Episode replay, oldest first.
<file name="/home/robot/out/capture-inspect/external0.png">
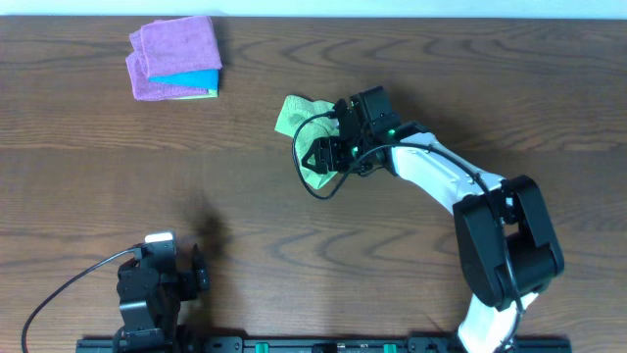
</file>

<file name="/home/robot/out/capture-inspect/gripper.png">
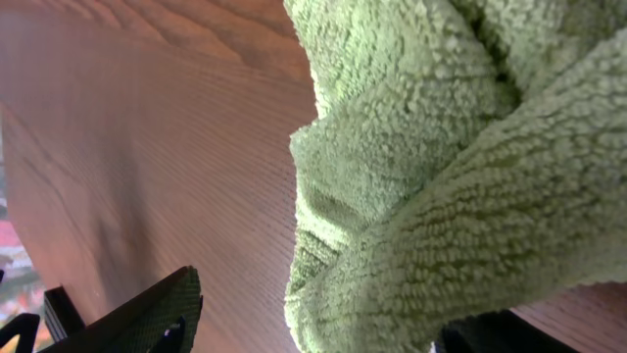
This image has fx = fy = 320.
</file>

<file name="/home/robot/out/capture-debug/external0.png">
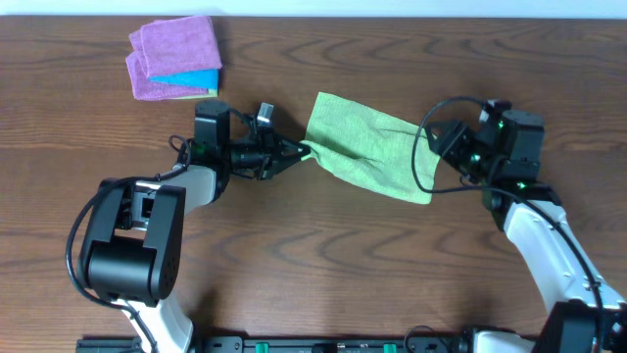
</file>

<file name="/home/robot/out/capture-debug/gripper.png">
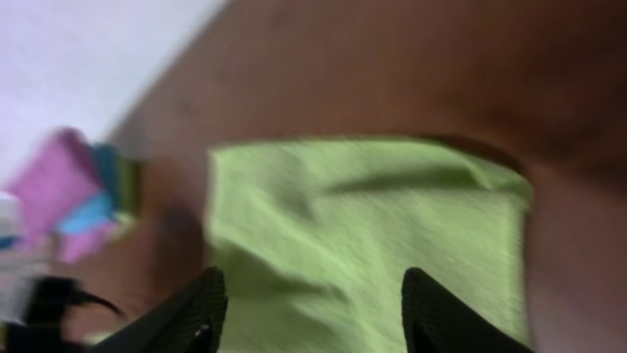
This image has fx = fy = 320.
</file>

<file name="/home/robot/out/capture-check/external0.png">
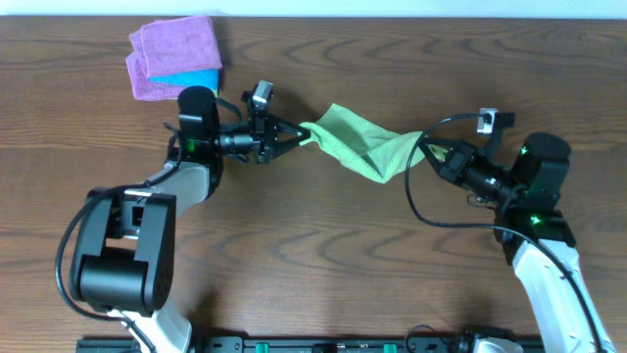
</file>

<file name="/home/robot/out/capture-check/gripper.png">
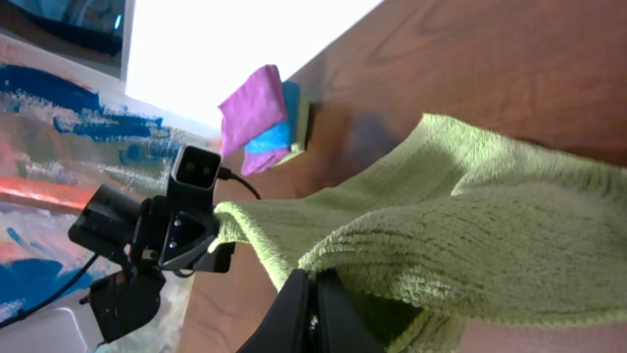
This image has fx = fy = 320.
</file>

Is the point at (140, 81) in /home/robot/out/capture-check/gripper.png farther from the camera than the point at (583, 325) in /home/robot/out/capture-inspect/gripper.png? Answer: yes
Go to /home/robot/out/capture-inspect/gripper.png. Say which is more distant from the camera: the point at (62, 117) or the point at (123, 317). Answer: the point at (62, 117)
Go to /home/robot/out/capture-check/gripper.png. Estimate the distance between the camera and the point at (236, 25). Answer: around 68.8 cm
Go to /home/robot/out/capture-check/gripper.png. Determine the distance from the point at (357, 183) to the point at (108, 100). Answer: around 110.4 cm
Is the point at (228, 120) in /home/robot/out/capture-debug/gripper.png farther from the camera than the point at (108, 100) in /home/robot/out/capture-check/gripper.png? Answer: no
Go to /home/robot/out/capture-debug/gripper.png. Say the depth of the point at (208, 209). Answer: around 37.1 cm
